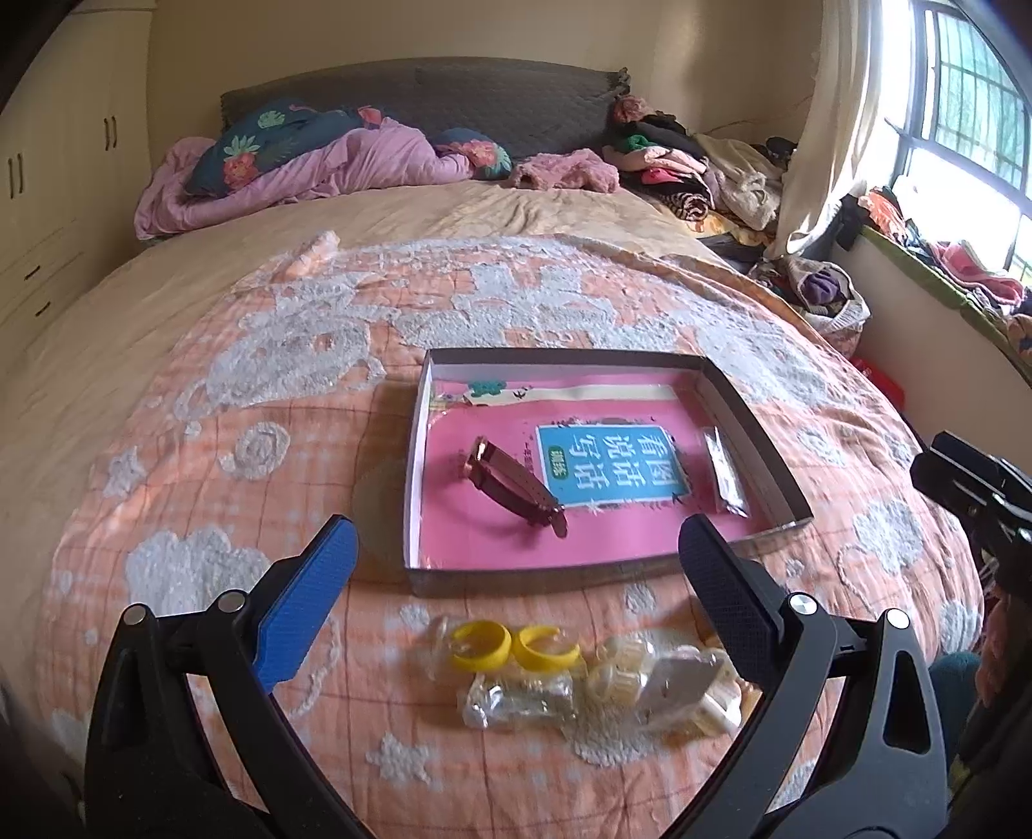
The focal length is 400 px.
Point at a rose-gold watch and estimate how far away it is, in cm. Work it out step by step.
Location: (516, 485)
Edge pixels: (469, 455), (567, 525)
Size in the image = √((567 − 469)² + (525 − 455)²) = 120 px
True size ≈ 8.3 cm
Depth = focal length × true size ÷ size in the image = 400 × 8.3 ÷ 120 = 27.7 cm
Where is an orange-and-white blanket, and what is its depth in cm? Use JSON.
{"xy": [193, 452], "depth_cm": 27.8}
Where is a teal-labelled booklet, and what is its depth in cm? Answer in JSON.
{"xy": [607, 464], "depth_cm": 31.9}
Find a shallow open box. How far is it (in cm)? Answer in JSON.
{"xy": [754, 426], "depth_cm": 32.7}
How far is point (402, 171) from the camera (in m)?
1.179
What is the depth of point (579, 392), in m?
0.394
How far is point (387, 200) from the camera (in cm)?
105.8
